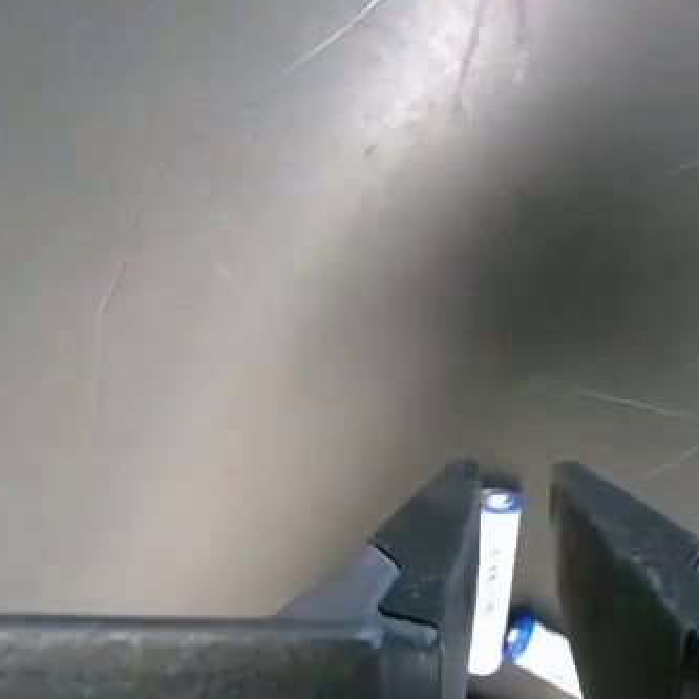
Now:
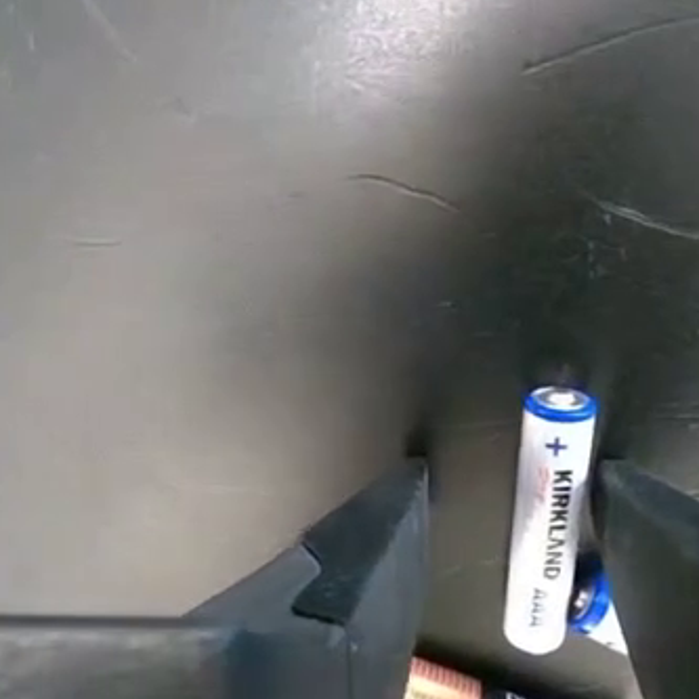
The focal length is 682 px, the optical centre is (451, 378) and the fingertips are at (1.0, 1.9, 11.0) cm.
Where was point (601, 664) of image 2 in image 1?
[527, 685]
